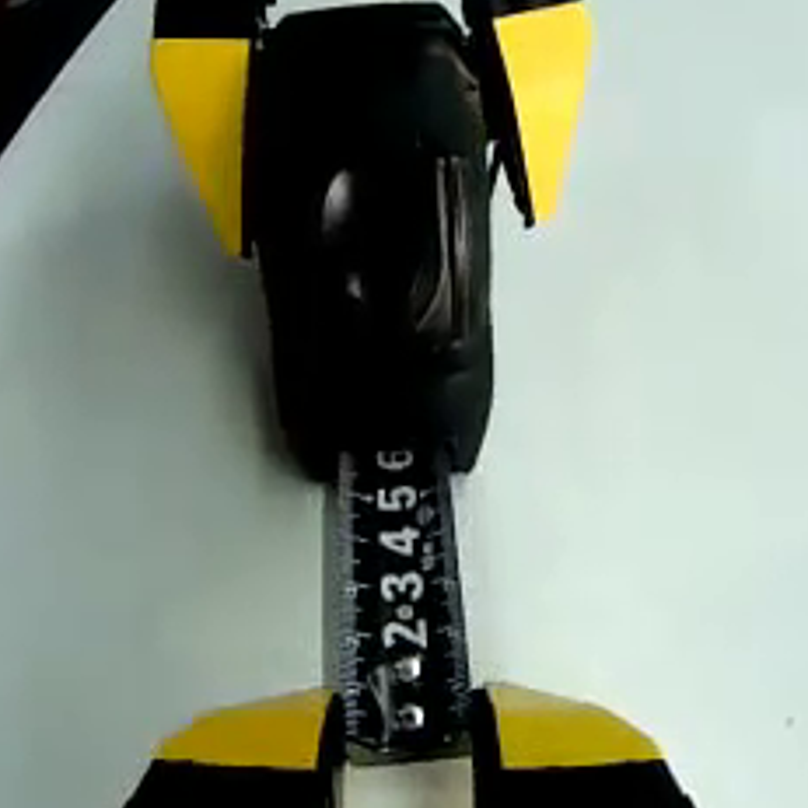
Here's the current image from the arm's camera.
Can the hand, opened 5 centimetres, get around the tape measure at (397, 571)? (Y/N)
Y
